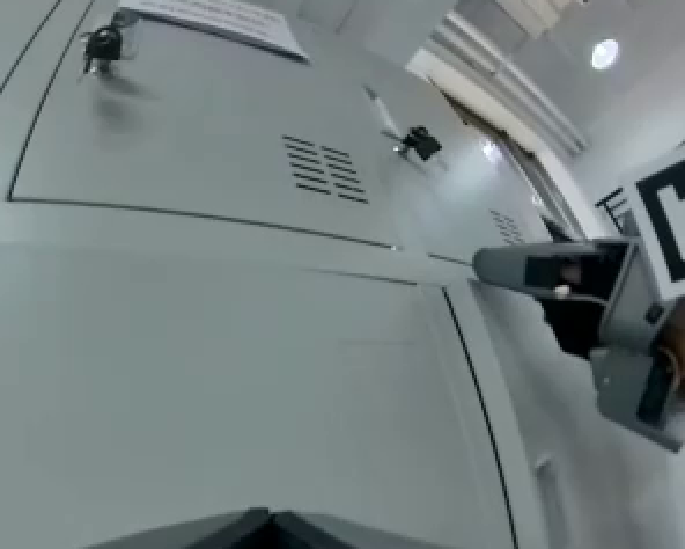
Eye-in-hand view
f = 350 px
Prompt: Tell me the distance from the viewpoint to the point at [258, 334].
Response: About 16.6 centimetres

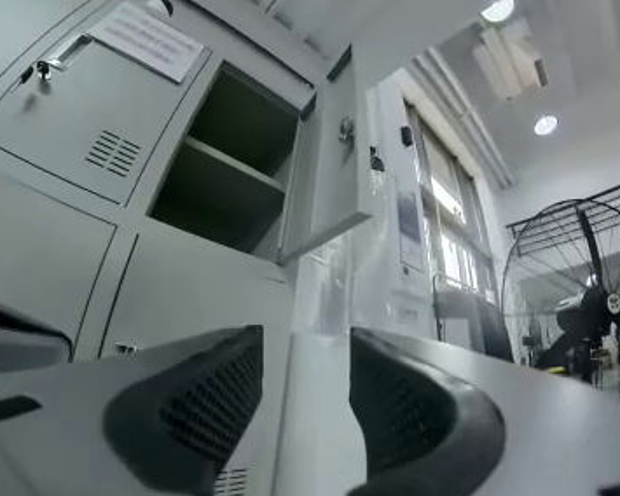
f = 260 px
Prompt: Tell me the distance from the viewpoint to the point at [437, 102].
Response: About 361.0 centimetres

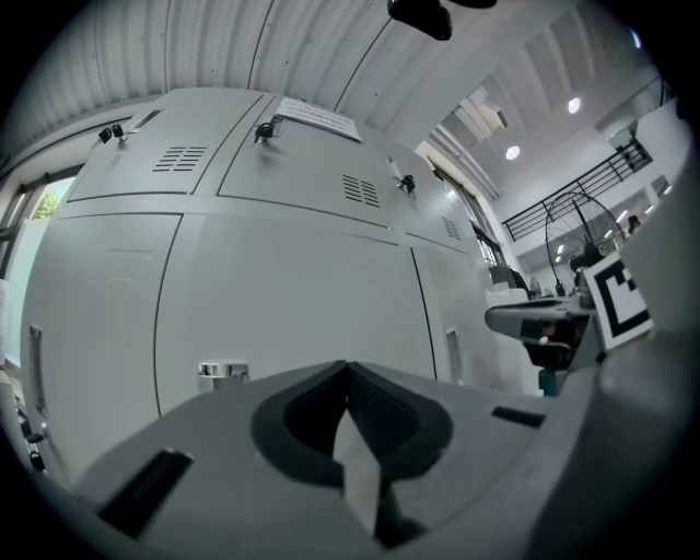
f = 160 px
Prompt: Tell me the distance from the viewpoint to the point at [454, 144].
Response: About 291.8 centimetres

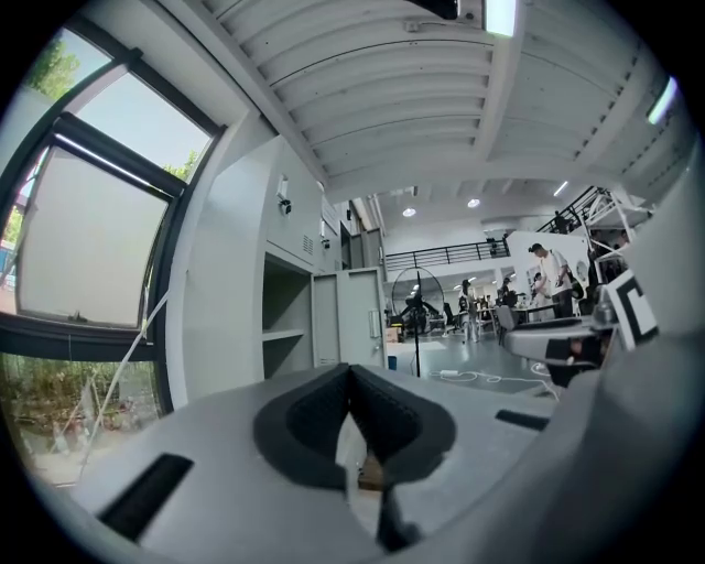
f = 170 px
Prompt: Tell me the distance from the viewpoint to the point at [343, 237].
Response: About 126.2 centimetres

